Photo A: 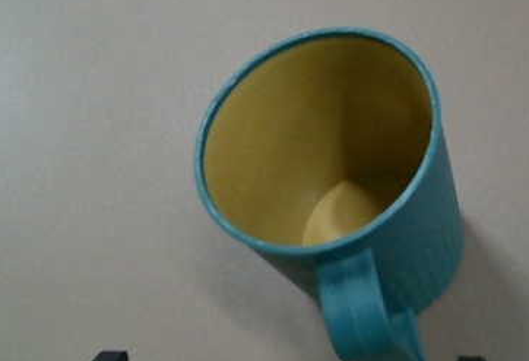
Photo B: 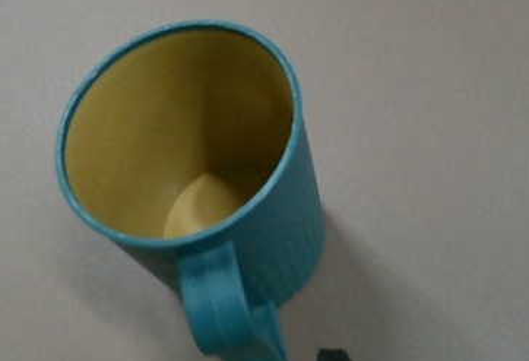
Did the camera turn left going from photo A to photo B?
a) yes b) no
b

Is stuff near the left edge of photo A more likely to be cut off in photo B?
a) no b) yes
b

